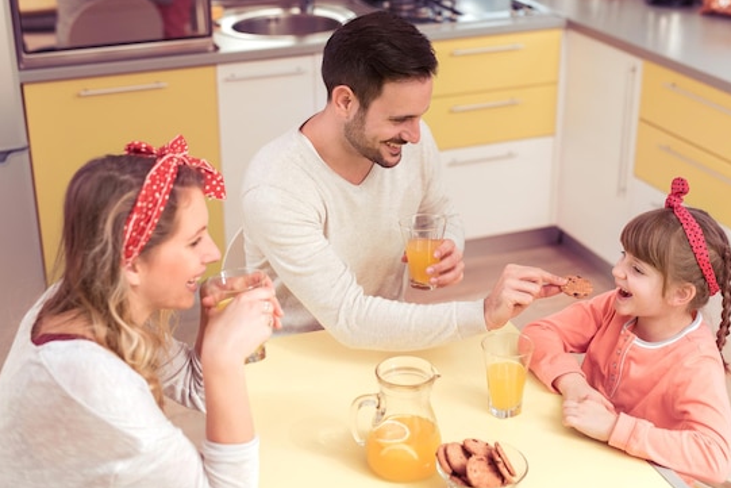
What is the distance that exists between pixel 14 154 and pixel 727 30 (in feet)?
7.11

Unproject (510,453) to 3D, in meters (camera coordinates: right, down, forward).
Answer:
(0.19, 0.28, 1.52)

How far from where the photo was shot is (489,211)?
3.85m

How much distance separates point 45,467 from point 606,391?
951 millimetres

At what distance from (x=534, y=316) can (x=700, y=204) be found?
0.64 m

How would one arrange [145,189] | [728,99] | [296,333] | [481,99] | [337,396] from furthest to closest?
1. [481,99]
2. [728,99]
3. [296,333]
4. [337,396]
5. [145,189]

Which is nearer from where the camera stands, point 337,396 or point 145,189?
point 145,189

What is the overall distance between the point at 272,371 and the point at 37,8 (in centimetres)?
161

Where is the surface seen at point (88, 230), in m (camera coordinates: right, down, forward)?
(-0.35, -0.02, 1.44)

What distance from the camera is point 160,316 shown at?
1658mm

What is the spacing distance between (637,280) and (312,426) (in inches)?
23.0

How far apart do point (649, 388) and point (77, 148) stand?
190 cm

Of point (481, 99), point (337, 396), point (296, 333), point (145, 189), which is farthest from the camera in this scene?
point (481, 99)

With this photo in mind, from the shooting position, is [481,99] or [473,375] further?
[481,99]

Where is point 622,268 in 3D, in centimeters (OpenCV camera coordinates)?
(42, 4, 187)

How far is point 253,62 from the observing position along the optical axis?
3288 mm

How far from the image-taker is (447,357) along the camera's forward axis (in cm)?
189

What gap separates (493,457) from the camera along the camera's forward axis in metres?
1.50

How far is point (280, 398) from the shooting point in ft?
5.82

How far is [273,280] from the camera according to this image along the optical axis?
86.9 inches

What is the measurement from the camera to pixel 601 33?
3.49 meters

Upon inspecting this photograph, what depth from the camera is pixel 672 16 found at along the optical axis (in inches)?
144
